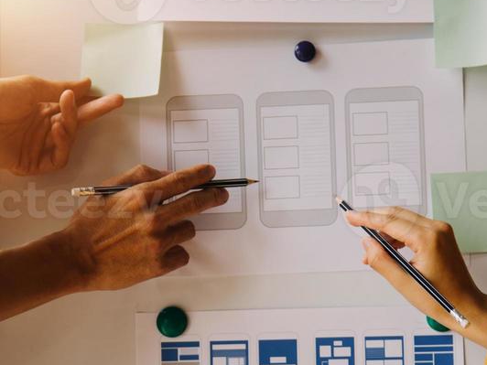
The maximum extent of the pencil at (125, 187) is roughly 16.4 cm.
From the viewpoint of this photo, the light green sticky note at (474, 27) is 97.9 cm away.
